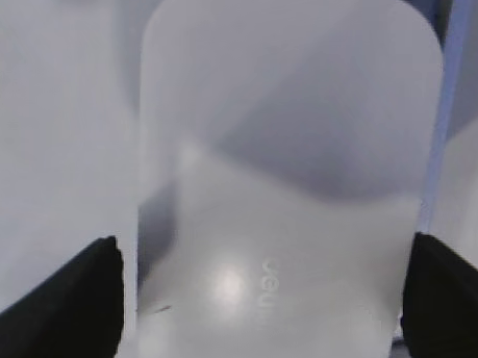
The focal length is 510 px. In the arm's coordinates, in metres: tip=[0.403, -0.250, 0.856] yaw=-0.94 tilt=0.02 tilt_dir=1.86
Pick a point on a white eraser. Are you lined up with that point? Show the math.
White eraser: pixel (283, 190)
Spot straight below the gripper: (260, 267)
Error right in the picture ≈ 0.005 m
Error up in the picture ≈ 0.021 m
Picture right, in the arm's axes = (cos(yaw), sin(yaw)) = (cos(-0.94), sin(-0.94)) = (0.590, -0.808)
Picture up, in the arm's axes = (-sin(yaw), cos(yaw)) = (0.808, 0.590)
Move = error right * picture right + error up * picture up = 0.005 * (0.590, -0.808) + 0.021 * (0.808, 0.590) = (0.020, 0.008) m
Target = tip + move = (0.403, -0.250) + (0.020, 0.008) = (0.423, -0.242) m
Distance to move = sqrt(0.020^2 + 0.008^2) = 0.022 m
Lined up (within 0.02 m)? 0.022 >= 0.02, so no
